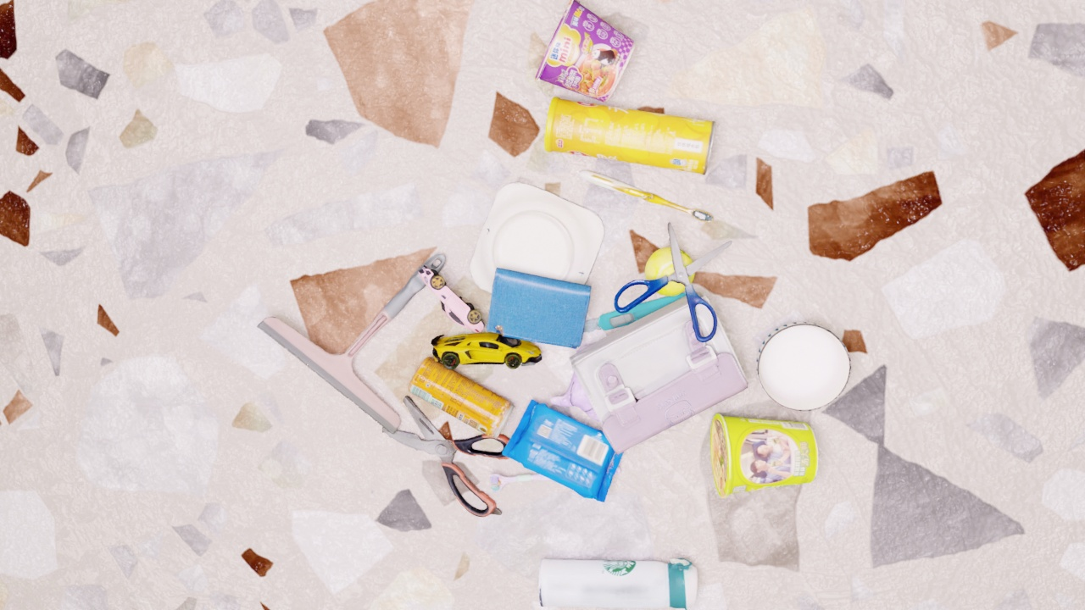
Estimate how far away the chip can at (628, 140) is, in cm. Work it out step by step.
Edge pixels: (546, 123), (709, 148)
True size parallel to the image plane ~ 21.5 cm
Size in pixels = sqrt((709 - 546)**2 + (148 - 123)**2) = 165 px
Focal length ~ 780 px
Distance = focal length * true size / size in pixels = 780 * 21.5 / 165 = 101.6 cm
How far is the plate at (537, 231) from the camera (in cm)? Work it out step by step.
Edge pixels: (478, 237), (603, 237)
True size parallel to the image plane ~ 17.1 cm
Size in pixels = 603 - 478 = 125 px
Distance = focal length * true size / size in pixels = 780 * 17.1 / 125 = 106.7 cm
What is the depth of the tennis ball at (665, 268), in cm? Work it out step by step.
Edge pixels: (668, 247), (668, 296)
True size parallel to the image plane ~ 6.6 cm
Size in pixels = 296 - 247 = 49 px
Distance = focal length * true size / size in pixels = 780 * 6.6 / 49 = 105.1 cm
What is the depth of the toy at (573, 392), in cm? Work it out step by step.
Edge pixels: (573, 369), (599, 423)
True size parallel to the image plane ~ 8.4 cm
Size in pixels = sqrt((599 - 573)**2 + (423 - 369)**2) = 60 px
Distance = focal length * true size / size in pixels = 780 * 8.4 / 60 = 109.2 cm
